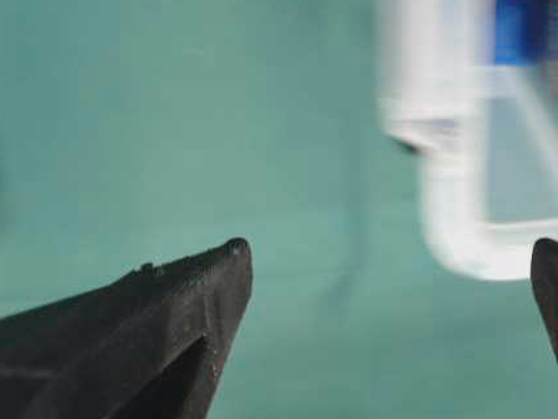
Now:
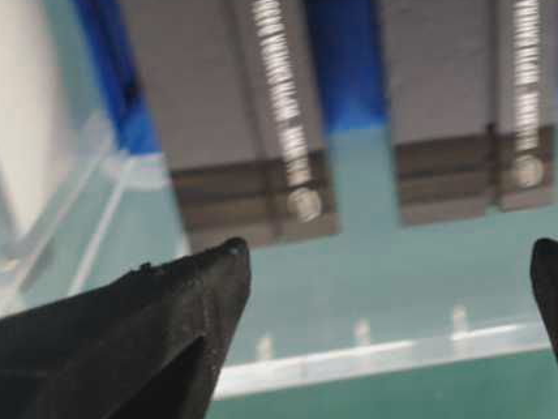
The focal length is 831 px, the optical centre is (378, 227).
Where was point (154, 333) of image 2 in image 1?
on the gripper
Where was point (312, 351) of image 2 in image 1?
out of view
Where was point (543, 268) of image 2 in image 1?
on the gripper
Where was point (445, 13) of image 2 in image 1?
out of view
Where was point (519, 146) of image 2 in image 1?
out of view
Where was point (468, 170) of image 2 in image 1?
out of view
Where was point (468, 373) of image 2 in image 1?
out of view
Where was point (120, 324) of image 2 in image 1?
on the gripper
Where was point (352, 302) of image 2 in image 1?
out of view
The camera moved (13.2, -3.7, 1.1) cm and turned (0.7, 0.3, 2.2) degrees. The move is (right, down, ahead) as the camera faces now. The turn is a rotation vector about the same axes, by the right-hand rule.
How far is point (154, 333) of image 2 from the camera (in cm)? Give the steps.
Match in image 1: it moves with the camera, so can't triangulate
Depth ≈ 12.0 cm
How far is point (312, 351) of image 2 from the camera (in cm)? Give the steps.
Match in image 1: out of view, so can't triangulate
Depth ≈ 25.4 cm
